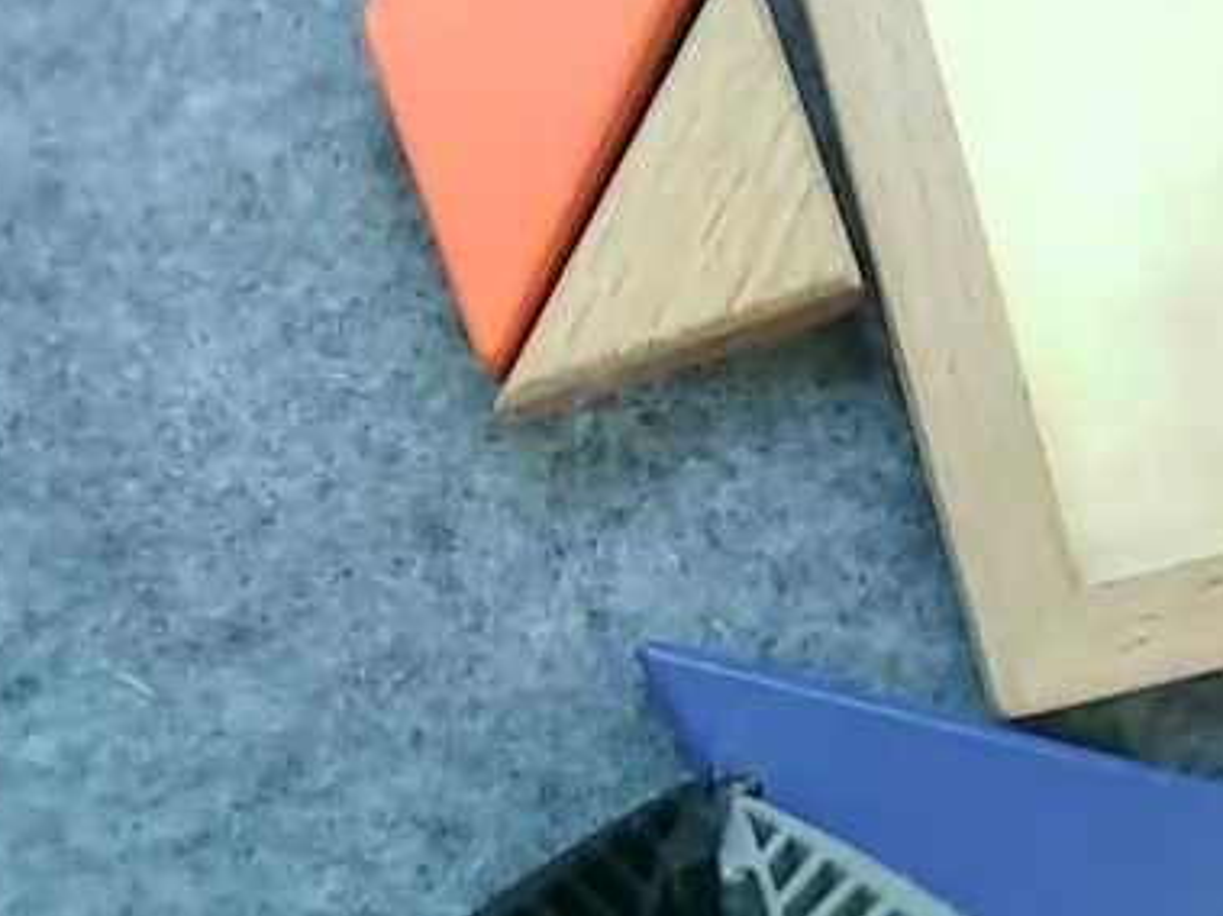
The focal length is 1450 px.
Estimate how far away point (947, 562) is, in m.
0.13
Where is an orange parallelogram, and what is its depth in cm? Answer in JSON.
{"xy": [537, 40], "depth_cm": 12.9}
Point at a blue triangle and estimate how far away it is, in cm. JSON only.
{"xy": [1037, 836], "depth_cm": 12.1}
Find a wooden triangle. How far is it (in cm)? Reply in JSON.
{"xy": [695, 220], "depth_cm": 12.7}
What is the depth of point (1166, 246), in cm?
13.2
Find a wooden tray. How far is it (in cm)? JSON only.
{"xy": [956, 446], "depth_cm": 12.5}
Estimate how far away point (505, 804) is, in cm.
13.3
